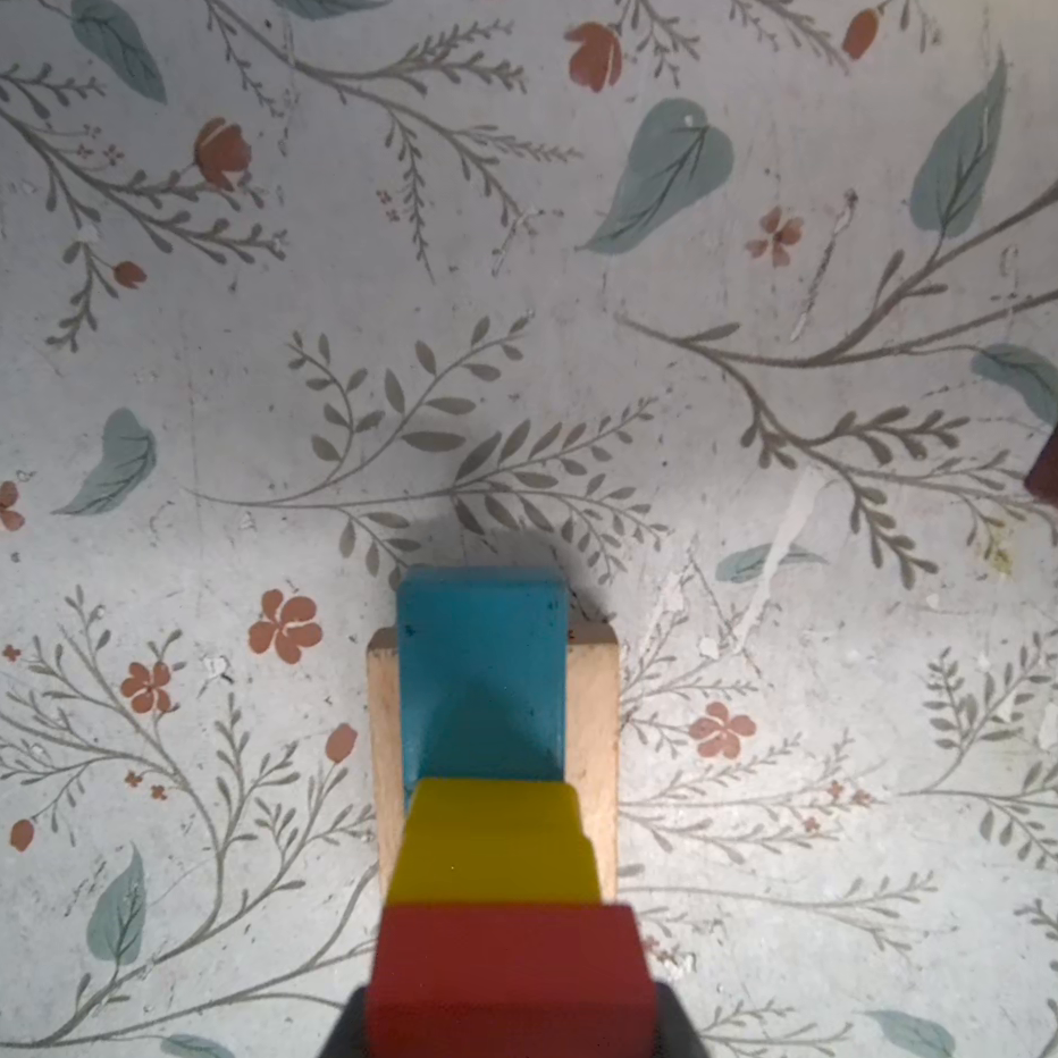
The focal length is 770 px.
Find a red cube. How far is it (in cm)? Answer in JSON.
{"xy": [510, 1021], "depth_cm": 7.9}
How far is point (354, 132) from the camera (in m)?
0.156
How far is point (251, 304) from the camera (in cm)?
16.3
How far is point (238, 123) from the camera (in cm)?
15.6
